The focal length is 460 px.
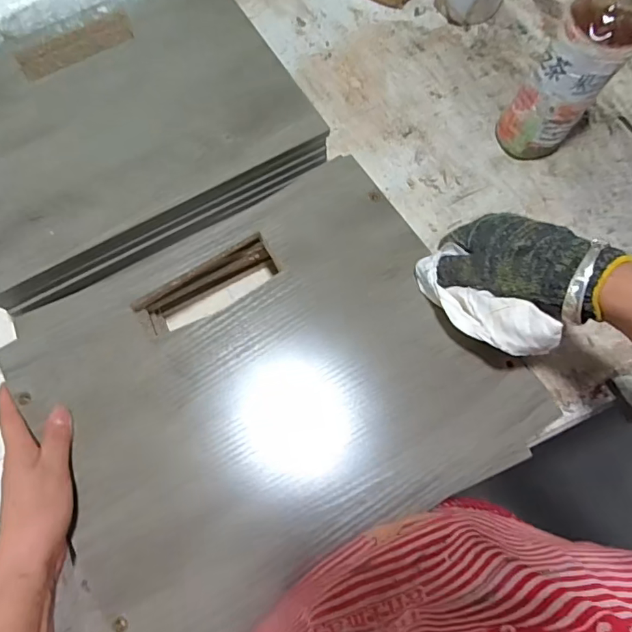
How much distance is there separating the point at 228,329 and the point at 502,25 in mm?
580

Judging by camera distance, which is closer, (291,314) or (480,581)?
(480,581)

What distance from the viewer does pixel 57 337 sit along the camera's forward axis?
39.9cm

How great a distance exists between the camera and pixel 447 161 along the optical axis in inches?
22.37

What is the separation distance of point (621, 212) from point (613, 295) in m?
0.289

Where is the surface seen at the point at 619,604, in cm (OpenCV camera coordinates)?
(12.4, 11.9, 20.3)

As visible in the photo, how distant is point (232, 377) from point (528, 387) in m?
0.246

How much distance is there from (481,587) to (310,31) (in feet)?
2.182

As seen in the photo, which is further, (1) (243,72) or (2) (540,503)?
(2) (540,503)

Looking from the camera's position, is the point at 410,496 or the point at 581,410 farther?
the point at 581,410

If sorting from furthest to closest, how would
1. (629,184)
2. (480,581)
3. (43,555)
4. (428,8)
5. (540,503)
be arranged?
(540,503) > (428,8) > (629,184) > (43,555) > (480,581)

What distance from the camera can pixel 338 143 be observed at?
56.8 cm

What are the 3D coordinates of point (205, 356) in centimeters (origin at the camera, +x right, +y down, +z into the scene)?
(-9.6, 3.5, 38.5)

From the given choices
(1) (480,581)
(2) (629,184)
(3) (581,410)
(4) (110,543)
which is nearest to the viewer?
(1) (480,581)

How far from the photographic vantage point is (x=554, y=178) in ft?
1.858

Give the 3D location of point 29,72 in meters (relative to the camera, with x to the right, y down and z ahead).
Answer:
(-0.340, -0.289, 0.510)

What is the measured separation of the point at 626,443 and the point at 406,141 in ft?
4.004

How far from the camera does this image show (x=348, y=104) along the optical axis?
1.939 feet

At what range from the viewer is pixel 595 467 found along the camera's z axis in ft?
4.377

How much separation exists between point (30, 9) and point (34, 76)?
2.83 inches

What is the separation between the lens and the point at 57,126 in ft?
1.529

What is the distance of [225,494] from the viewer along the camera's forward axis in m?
0.358

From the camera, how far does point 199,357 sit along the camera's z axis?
384mm
